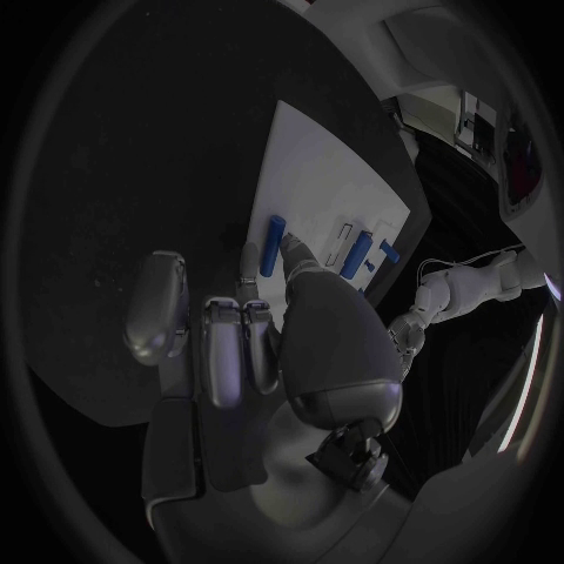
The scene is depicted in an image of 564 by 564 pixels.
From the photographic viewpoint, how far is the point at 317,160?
12.9 centimetres

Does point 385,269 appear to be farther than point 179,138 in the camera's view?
Yes

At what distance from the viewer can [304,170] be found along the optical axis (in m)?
0.129

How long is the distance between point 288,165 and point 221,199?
0.059 meters

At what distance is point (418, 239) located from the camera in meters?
0.510

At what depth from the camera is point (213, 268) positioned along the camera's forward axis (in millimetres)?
146

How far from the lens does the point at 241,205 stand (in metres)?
0.124

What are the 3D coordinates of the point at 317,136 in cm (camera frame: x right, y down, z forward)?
(3.5, -10.2, 11.5)

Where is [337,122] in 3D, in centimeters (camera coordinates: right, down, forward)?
(5.7, -11.9, 11.4)

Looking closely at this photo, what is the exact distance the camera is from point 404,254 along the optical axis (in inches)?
18.82

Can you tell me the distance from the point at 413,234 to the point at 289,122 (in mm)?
556

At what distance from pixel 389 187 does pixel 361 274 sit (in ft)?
0.516

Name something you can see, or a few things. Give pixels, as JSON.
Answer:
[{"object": "dark tabletop", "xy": [141, 154]}]

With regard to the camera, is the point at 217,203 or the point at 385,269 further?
the point at 385,269

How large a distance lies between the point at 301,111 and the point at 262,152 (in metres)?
0.043

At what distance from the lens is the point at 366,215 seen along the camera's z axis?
0.212 m

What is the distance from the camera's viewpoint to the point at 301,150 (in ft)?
0.382

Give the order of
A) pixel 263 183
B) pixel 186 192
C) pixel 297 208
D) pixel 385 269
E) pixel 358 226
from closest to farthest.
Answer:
pixel 186 192
pixel 263 183
pixel 297 208
pixel 358 226
pixel 385 269
